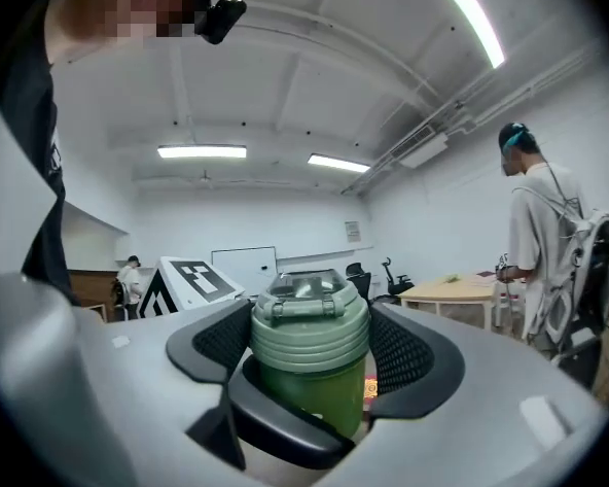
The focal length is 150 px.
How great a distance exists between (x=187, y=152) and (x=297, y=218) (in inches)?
100.67

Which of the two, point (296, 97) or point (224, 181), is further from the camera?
point (224, 181)

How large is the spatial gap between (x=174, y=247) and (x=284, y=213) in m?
2.476

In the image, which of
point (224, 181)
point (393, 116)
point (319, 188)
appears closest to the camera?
point (393, 116)

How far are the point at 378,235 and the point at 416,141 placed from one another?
2.665 meters

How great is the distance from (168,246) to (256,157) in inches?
100.10

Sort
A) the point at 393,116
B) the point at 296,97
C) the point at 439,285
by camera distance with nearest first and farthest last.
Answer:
the point at 439,285
the point at 296,97
the point at 393,116

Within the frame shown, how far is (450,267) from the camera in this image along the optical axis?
237.8cm

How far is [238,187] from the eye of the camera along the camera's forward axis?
3.253m

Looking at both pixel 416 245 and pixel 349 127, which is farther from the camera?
pixel 416 245

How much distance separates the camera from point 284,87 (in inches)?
58.52

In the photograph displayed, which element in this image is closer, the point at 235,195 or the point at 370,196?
the point at 235,195

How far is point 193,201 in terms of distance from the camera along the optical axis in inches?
113.20

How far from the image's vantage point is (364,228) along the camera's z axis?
168.86 inches

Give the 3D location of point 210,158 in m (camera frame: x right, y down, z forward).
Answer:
(-1.814, -1.586, 2.446)

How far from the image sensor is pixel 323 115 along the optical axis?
6.630 ft

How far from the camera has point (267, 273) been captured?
9.975 ft

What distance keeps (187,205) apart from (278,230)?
6.767 feet

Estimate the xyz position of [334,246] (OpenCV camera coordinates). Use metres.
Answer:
(0.763, 0.082, 3.865)

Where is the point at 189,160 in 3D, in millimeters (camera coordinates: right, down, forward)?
(-2235, -1551, 2356)

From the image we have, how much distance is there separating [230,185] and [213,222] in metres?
0.916

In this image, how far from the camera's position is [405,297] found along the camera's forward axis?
62.41 inches

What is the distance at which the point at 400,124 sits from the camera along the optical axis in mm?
2151
